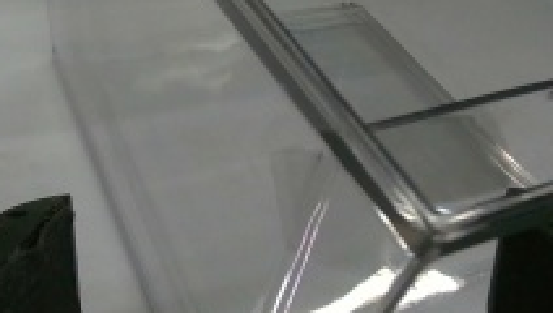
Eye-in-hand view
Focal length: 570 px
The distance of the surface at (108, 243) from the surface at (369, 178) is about 13.8 cm.
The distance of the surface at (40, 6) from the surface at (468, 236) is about 25.2 cm.
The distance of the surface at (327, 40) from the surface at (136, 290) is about 16.3 cm.
